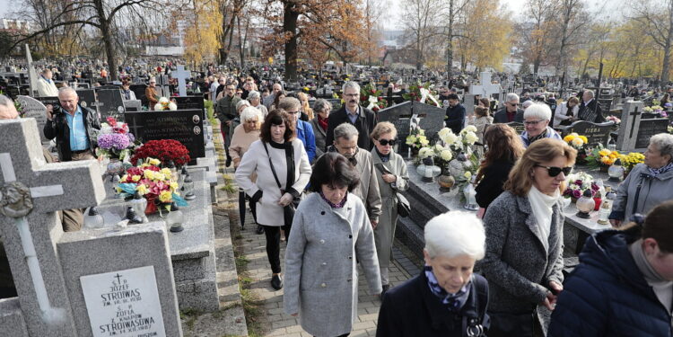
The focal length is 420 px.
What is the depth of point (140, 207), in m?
4.324
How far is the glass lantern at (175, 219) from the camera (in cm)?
468.4
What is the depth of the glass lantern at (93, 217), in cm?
405.1
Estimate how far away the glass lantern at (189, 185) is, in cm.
579.9
